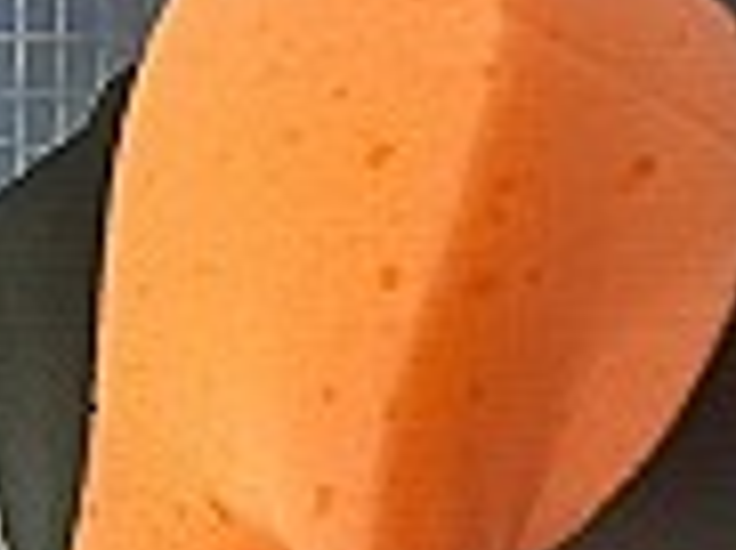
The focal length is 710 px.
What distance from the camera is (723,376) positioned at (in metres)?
0.222

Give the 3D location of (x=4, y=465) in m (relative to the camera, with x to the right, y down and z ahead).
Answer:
(-0.214, 0.113, 0.386)

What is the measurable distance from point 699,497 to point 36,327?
12.83 inches

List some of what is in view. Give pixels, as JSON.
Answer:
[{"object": "orange sponge", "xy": [432, 206]}]

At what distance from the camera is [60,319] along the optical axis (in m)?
0.371

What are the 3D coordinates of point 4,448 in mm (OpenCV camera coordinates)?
(-215, 104, 387)

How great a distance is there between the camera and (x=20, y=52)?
639 mm

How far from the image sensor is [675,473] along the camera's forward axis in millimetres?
229

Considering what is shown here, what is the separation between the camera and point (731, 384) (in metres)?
0.222

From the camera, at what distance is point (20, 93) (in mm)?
648

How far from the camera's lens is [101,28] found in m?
0.603

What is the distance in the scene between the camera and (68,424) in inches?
14.38
